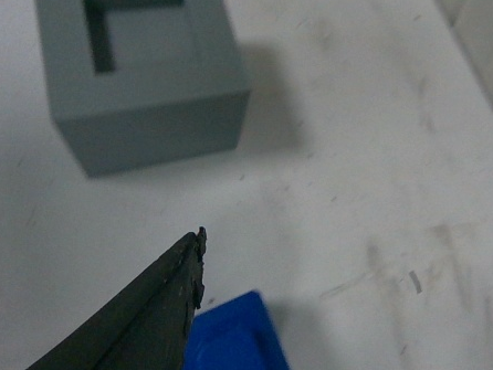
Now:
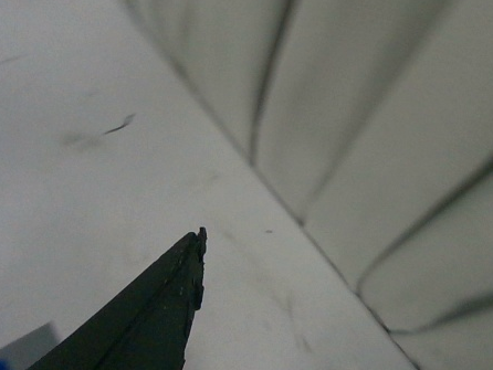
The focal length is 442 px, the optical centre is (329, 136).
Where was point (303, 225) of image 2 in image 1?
[453, 23]
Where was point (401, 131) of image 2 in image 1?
out of view
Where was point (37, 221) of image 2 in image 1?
out of view
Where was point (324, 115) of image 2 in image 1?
out of view
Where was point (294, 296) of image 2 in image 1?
[428, 81]
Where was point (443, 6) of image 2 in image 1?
out of view
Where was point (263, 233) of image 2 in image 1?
[411, 17]
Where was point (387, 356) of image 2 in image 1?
out of view
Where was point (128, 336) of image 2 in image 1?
on the gripper
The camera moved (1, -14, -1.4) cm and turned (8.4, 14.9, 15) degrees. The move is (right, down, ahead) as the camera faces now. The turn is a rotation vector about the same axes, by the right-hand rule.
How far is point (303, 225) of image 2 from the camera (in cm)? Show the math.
Match in image 1: (453, 23)
Lens distortion: small
With the camera's turn undone = (453, 23) rotated by (-8.4, -14.9, -15) degrees = (311, 80)
Parallax in y = 80 - 225 = -145 px
Pixels from centre = 80 - 136 = -56 px
Depth = (focal length * move down - pixels from centre * move ahead) / parallax = (442 * (-14) - (-56) * (-1.4)) / (-145) = (-6188 - 78.4) / (-145) = -6266.4 / (-145) = 43.2 cm
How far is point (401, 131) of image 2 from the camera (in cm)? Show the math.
Match in image 1: out of view, so can't triangulate
Depth ≈ 24.1 cm
